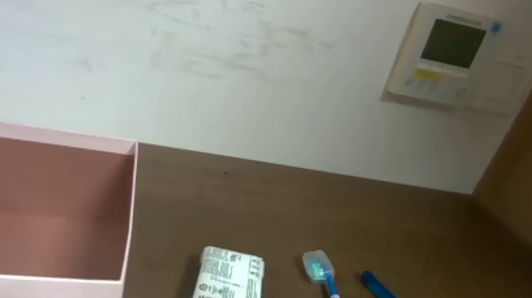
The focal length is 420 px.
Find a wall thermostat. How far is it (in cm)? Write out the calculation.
Position in the image: (446, 55)
Endpoints: (432, 100), (456, 10)
Span in the image = √((456 - 432)² + (100 - 10)²) = 93 px
True span ≈ 12.3 cm
Depth = focal length × true span / span in the image = 420 × 12.3 / 93 = 55.5 cm
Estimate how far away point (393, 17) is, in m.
0.561
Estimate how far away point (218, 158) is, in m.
0.626
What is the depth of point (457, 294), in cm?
45.1
